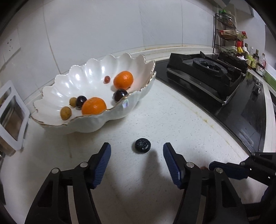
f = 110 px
Question: In this image, is the dark blueberry seen at (143, 145) narrower than 2 inches? Yes or no?
Answer: Yes.

Question: For the scalloped white bowl seen at (141, 91) and the white speckled countertop seen at (155, 121), which is farther from the camera?
Answer: white speckled countertop

Question: Say the depth of the dark blueberry seen at (143, 145). Report lengths in inches. Digits only.
Answer: 5.5

